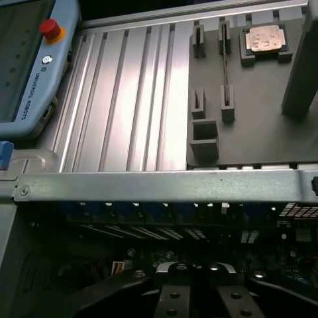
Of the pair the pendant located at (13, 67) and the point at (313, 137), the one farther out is the pendant located at (13, 67).
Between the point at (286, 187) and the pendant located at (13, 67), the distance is 46.8 cm.
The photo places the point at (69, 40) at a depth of 43.2 cm.
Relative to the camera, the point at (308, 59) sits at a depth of 23.8 cm.
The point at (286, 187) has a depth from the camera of 12.1 cm.
